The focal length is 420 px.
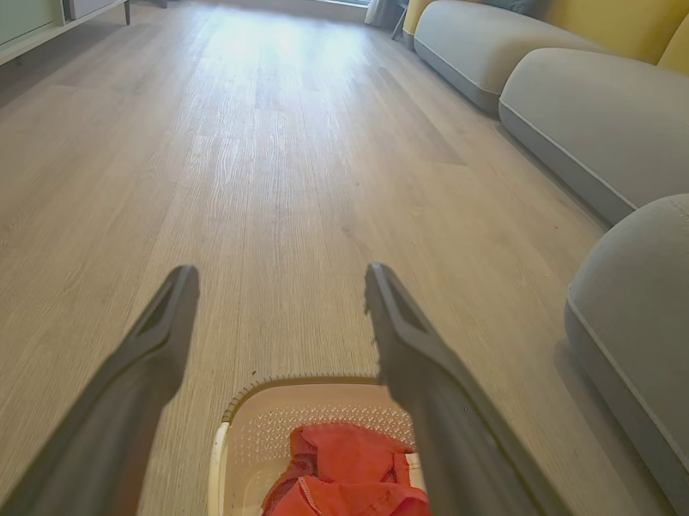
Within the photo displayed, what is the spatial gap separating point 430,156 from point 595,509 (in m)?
1.077

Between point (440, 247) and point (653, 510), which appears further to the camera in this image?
point (440, 247)

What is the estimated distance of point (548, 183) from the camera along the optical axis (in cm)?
144.1

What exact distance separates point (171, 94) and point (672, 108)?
152.5 cm

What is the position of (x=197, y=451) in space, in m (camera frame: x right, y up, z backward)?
(-0.193, -0.254, -0.546)

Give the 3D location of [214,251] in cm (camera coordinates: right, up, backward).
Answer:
(-27.3, 1.3, -84.9)

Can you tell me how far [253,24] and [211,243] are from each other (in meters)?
2.406

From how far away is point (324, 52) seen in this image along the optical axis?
92.66 inches

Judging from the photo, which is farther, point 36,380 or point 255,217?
point 255,217

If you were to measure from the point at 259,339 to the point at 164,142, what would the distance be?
77.0 cm

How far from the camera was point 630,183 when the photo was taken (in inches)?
44.99

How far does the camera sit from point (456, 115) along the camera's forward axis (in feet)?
6.034

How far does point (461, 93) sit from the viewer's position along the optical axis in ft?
6.953

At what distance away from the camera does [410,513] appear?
442 mm

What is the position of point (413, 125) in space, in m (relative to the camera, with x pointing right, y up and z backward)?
(0.263, 0.521, -1.644)

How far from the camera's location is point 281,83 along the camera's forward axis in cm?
179.1

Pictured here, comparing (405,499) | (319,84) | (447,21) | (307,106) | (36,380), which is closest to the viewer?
(405,499)

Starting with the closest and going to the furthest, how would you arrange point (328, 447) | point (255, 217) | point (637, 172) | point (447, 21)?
point (328, 447), point (255, 217), point (637, 172), point (447, 21)

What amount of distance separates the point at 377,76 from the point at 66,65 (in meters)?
1.443

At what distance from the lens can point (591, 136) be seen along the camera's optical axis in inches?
50.07

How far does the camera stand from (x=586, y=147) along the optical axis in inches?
50.62

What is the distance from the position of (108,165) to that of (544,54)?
1.540 m

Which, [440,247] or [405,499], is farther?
[440,247]
